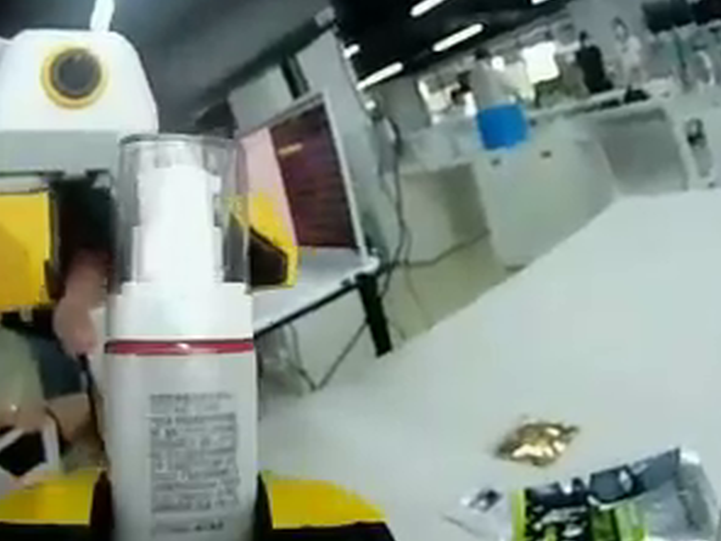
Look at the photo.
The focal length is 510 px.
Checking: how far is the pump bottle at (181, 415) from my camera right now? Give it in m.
0.084

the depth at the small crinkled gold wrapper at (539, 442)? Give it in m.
0.437

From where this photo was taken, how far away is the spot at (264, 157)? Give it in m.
0.859

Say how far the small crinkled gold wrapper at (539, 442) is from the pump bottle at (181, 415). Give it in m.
0.426

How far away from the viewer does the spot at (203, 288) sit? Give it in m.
0.089

